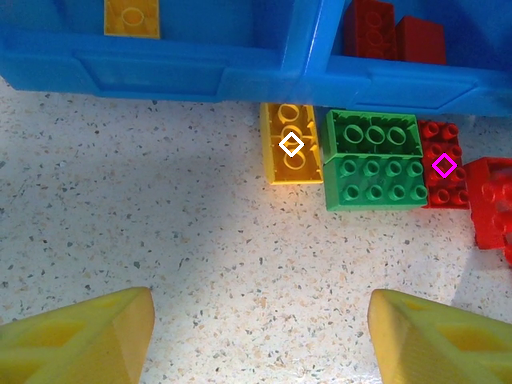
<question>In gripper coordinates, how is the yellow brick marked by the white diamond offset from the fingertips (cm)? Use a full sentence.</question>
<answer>From the current fingertip position, the yellow brick marked by the white diamond is reached by moving 1.8 centimeters right, 1.2 centimeters up and 11.6 centimeters forward.</answer>
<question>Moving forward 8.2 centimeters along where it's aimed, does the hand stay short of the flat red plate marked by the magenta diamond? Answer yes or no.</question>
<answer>Yes.</answer>
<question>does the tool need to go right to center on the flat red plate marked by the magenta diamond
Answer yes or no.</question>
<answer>Yes.</answer>
